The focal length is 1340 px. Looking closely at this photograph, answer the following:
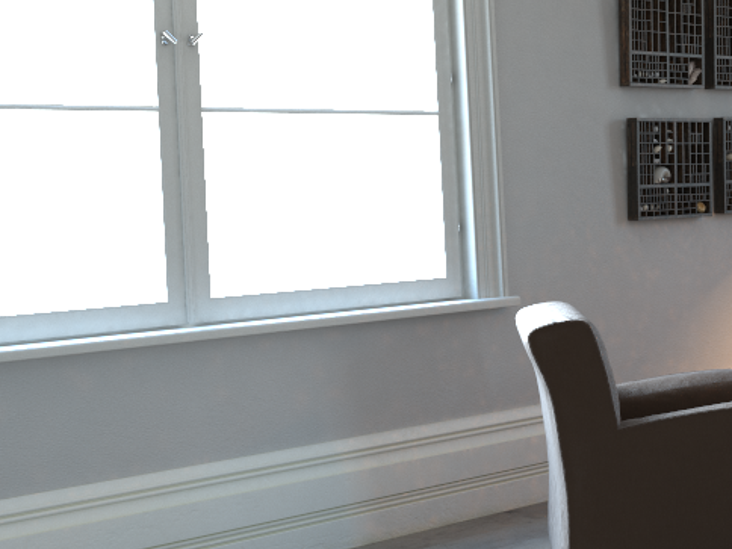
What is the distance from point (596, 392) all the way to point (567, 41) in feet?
6.77

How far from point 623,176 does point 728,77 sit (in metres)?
0.76

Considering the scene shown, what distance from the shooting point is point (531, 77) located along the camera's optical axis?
5058 millimetres

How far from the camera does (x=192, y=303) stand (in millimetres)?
4227

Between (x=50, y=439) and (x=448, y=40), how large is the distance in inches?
79.5

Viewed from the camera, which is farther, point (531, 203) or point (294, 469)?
point (531, 203)

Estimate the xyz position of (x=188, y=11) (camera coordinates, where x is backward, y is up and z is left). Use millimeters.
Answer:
(-4223, 830, 559)

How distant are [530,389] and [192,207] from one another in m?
1.55

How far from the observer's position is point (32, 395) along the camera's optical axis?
389 centimetres

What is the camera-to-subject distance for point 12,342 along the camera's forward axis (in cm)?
392

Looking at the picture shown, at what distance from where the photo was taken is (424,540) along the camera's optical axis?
4.54 m

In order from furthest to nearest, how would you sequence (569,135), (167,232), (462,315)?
(569,135) → (462,315) → (167,232)

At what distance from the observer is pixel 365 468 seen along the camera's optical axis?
4.55 m

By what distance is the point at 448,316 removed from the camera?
481cm

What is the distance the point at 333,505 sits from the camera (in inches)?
176

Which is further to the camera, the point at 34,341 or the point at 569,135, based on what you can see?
the point at 569,135

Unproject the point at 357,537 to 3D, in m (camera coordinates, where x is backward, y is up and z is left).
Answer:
(-4.52, -0.87, 0.02)

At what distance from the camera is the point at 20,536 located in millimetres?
3843

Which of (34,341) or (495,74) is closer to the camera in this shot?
(34,341)

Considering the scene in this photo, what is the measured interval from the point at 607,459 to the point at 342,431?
4.08ft

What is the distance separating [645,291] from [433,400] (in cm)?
118

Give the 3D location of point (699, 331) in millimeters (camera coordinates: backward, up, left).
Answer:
(-5636, -244, -1414)

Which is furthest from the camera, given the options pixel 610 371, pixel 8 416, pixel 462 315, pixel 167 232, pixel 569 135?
pixel 569 135
